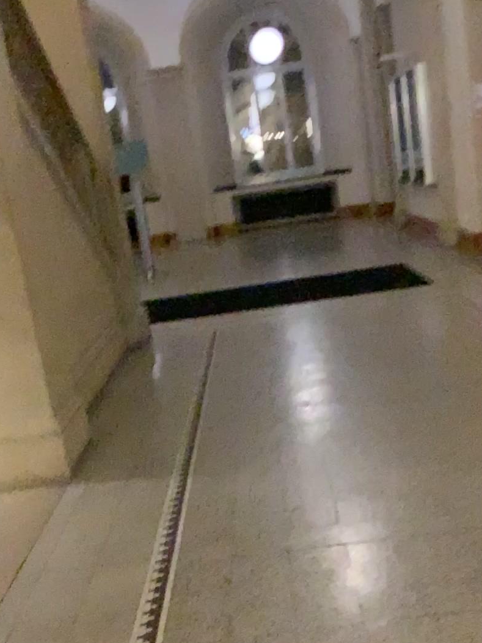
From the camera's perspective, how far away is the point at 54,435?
4588mm

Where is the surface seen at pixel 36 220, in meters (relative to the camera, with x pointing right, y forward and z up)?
(-1.03, 4.98, 0.51)

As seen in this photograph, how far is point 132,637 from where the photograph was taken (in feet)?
9.37

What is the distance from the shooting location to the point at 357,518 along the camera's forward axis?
3.53 m

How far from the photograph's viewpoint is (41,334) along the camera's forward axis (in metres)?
4.56

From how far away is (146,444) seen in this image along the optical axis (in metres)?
4.85

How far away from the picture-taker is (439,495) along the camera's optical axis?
3.63 meters

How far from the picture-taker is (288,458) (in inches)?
170

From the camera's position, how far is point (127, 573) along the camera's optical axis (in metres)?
3.35

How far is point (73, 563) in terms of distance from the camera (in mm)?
3491
